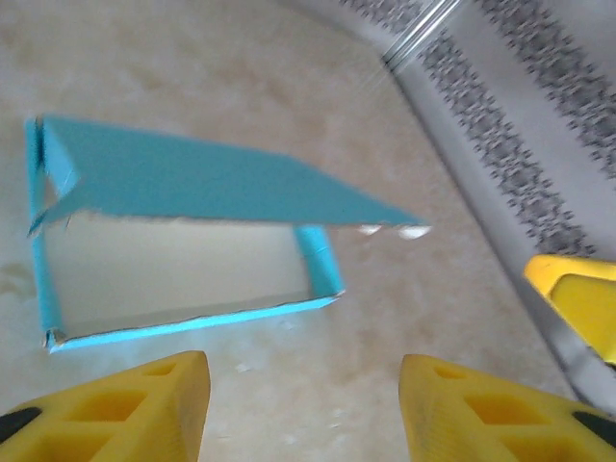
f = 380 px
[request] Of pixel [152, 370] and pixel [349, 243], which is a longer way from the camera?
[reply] Pixel [349, 243]
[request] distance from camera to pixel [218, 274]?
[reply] Roughly 10.9 inches
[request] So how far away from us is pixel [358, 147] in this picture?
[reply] Roughly 19.7 inches
